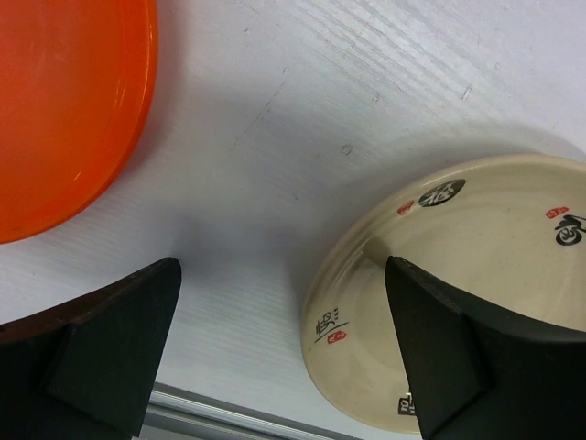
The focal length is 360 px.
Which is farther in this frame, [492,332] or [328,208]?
[328,208]

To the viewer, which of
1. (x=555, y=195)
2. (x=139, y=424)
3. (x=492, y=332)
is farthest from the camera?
(x=555, y=195)

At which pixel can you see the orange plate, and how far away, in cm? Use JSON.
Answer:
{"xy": [64, 102], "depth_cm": 11.1}

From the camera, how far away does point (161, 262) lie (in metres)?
0.134

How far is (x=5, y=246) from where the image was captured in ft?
0.463

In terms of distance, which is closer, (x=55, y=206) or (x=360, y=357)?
(x=55, y=206)

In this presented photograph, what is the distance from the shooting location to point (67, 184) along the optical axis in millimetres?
121

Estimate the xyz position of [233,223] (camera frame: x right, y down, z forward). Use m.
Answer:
(-0.025, -0.001, 0.144)

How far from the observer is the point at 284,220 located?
145 millimetres

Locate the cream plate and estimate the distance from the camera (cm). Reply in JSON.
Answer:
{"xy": [457, 220], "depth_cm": 14.5}

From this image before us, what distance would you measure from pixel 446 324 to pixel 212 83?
10.3 cm

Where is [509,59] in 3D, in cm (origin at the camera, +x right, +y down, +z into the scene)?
(7.6, -5.9, 12.5)

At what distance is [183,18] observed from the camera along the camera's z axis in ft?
0.366

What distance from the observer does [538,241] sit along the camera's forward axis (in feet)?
0.490

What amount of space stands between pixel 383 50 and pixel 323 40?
0.068ft

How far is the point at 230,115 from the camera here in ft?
0.413

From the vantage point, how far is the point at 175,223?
14.2cm

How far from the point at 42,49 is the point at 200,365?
0.476ft

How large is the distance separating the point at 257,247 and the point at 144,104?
2.70 inches
